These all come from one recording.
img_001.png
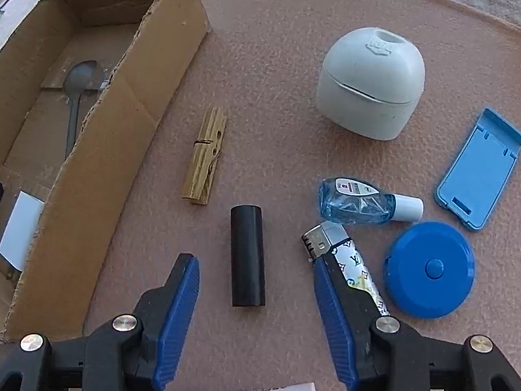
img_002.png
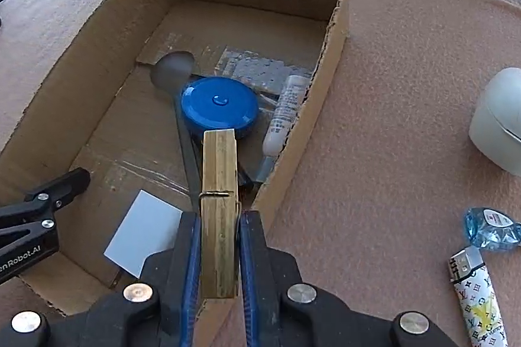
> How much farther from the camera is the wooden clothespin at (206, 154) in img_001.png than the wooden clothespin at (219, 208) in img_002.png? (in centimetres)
6.3 cm
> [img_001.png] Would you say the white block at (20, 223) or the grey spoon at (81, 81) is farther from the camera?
the grey spoon
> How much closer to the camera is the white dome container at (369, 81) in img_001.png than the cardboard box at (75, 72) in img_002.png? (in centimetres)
11.7 cm
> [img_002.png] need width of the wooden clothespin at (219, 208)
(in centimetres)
1.3 cm
